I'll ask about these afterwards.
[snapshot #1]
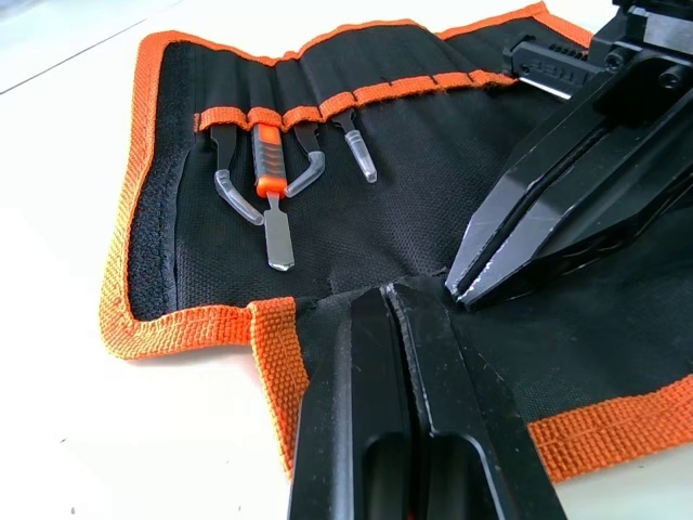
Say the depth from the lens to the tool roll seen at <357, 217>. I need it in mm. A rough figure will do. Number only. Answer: 127
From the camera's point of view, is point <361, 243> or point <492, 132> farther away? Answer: point <492, 132>
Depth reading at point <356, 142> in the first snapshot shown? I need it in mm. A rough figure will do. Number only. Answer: 149
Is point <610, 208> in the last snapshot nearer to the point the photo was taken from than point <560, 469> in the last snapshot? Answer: no
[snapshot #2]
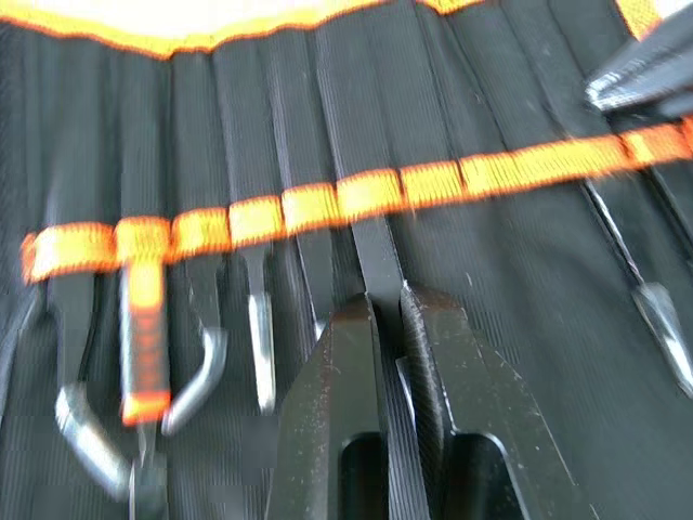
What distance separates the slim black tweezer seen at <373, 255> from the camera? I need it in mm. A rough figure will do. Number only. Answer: 101
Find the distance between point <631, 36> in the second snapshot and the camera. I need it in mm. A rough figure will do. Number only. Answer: 123
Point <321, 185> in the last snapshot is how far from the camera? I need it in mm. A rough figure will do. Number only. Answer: 110
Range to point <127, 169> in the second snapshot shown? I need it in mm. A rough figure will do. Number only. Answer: 111
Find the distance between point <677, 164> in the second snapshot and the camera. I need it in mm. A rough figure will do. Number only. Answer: 110
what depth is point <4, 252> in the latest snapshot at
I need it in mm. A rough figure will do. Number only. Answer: 103
